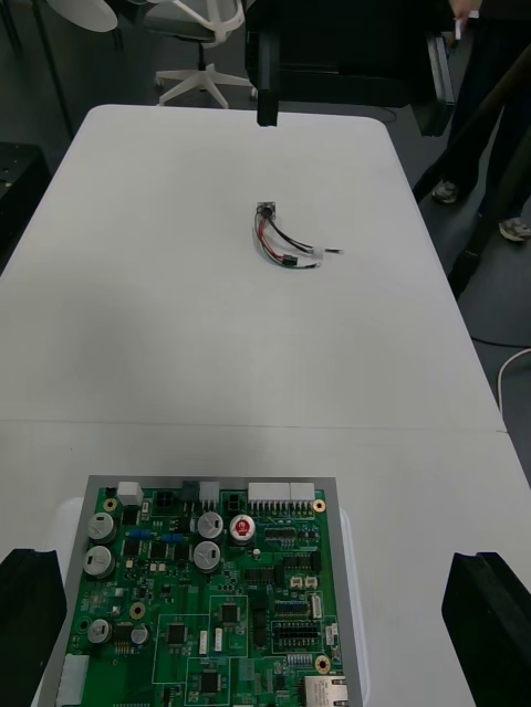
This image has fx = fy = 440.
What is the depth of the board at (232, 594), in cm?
28.9
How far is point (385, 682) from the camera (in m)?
0.379
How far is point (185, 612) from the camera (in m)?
0.280
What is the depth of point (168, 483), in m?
0.328
